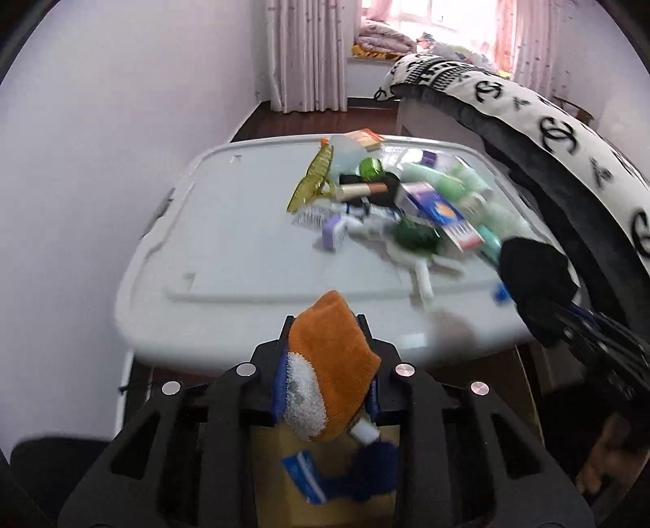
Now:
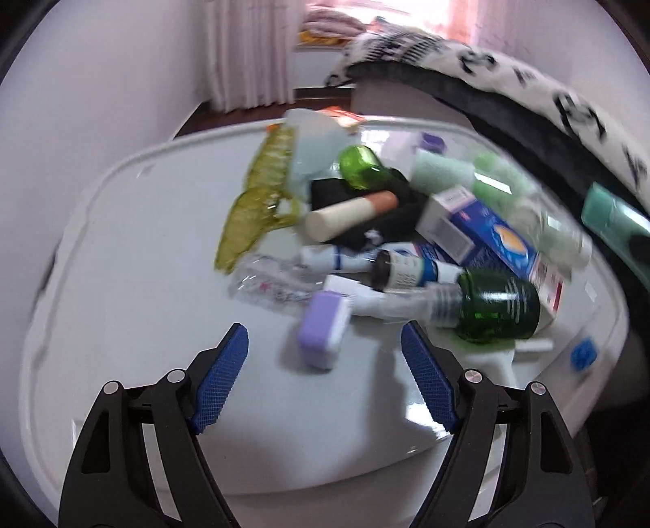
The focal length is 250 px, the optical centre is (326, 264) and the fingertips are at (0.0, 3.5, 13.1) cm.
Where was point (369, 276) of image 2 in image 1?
[360, 218]
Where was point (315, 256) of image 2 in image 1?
[337, 208]
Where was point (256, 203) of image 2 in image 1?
[312, 182]
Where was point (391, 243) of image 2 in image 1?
[377, 206]
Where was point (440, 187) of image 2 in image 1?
[412, 181]
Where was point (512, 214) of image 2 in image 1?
[462, 200]
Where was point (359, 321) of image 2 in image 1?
[355, 237]
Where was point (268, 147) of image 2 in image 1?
[320, 154]
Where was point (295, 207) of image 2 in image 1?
[332, 188]
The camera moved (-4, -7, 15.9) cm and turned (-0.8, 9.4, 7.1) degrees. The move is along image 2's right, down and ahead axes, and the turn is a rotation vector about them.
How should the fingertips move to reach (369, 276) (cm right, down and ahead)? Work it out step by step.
In image 1: (360, 218)
Lens distortion: small
Without the rotation = (360, 218) rotated by (0.8, -9.4, -7.1) degrees = (313, 213)
Parallax in y = 213 - 276 = -63 px
Pixels from centre = 213 - 264 = -51 px
Depth = (focal length * move down - pixels from centre * move ahead) / parallax = (250 * (-7) - (-51) * 15.9) / (-63) = (-1750 - (-810.9)) / (-63) = -939.1 / (-63) = 14.9 cm
Right of the camera = (x - centre x) * depth / focal length = (369 - 326) * 14.9 / 250 = 2.6 cm
Down from the camera = (y - centre y) * depth / focal length = (276 - 264) * 14.9 / 250 = 0.7 cm
From the fingertips = (right, down, depth) - fingertips = (2.6, 0.7, 14.9) - (0.0, 3.5, 13.1) = (2.6, -2.8, 1.8) cm
If I closed now, would that point be between the fingertips? no
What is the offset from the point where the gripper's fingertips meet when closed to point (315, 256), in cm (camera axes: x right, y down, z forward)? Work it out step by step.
In image 1: (337, 208)
Lens distortion: small
Without the rotation = (337, 208) rotated by (0.8, -9.4, -7.1) degrees = (289, 205)
Parallax in y = 205 - 256 = -51 px
Pixels from centre = 205 - 264 = -59 px
Depth = (focal length * move down - pixels from centre * move ahead) / parallax = (250 * (-7) - (-59) * 15.9) / (-51) = (-1750 - (-938.1)) / (-51) = -811.9 / (-51) = 15.9 cm
Right of the camera = (x - centre x) * depth / focal length = (315 - 326) * 15.9 / 250 = -0.7 cm
Down from the camera = (y - centre y) * depth / focal length = (256 - 264) * 15.9 / 250 = -0.5 cm
From the fingertips = (right, down, depth) - fingertips = (-0.7, -0.5, 15.9) - (0.0, 3.5, 13.1) = (-0.7, -4.0, 2.8) cm
If I closed now, would that point be between the fingertips? no
